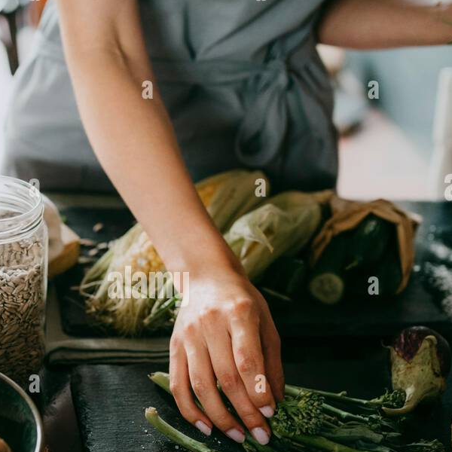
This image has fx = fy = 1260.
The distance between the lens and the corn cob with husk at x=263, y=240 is 1.218 metres.
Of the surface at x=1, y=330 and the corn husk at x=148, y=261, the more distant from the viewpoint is the corn husk at x=148, y=261.
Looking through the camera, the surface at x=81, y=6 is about 1.175 metres away.
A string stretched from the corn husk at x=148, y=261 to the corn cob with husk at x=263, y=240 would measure 0.113 metres.
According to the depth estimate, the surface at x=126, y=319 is 1.170 metres from the camera.
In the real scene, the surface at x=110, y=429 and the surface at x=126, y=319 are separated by 0.171 metres, point to point.
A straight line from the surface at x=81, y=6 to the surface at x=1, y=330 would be 0.334 metres long.
